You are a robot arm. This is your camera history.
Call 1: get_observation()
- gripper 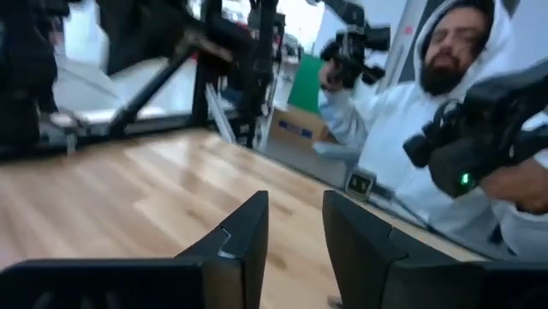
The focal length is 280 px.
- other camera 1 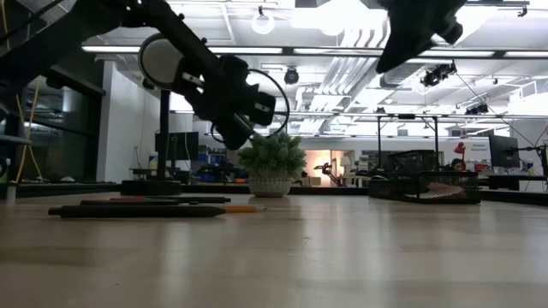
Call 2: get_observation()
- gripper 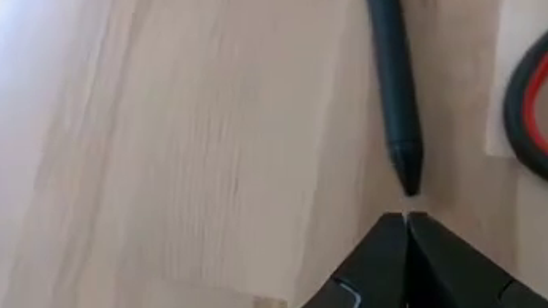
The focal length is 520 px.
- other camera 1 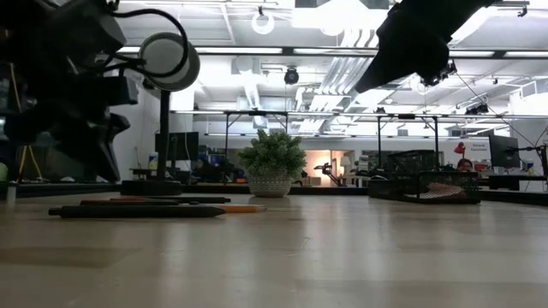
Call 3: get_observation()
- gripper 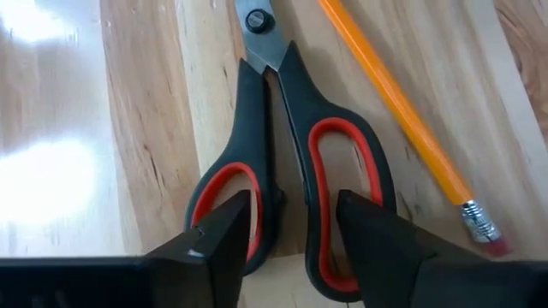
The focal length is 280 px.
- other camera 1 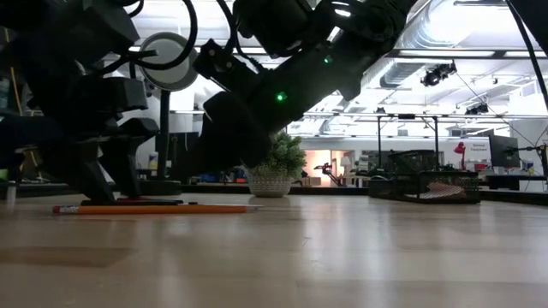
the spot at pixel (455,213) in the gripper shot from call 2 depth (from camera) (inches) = 5.1
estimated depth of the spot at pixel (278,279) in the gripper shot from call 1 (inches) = 12.3
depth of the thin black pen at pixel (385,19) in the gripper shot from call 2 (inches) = 5.5
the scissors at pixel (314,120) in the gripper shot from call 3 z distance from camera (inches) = 4.1
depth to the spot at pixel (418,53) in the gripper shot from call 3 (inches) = 4.1
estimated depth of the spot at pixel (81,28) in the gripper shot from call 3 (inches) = 5.5
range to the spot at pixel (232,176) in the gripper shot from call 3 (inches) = 4.3
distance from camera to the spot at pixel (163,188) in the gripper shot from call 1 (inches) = 17.0
